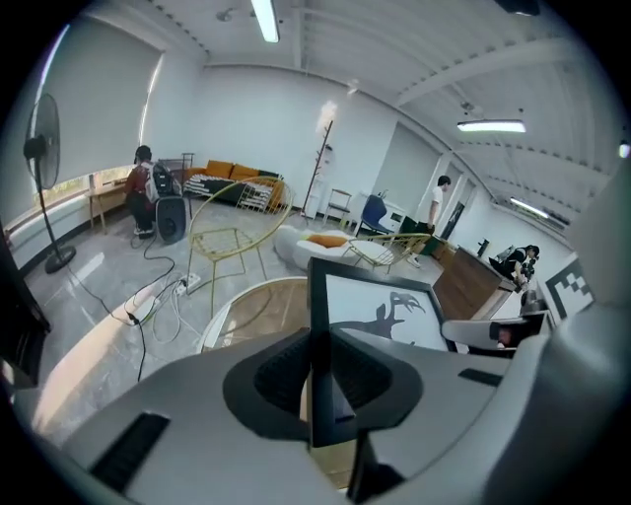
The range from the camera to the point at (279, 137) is 2.35m.
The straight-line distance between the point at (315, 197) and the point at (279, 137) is 1.37m.
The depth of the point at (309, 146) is 2.48m.
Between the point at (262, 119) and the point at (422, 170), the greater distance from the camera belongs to the point at (422, 170).
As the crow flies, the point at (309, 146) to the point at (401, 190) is 2.25m.
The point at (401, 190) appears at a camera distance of 3.05m.
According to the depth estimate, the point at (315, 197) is 2.74m from the camera.
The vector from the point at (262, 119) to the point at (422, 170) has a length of 3.60m.
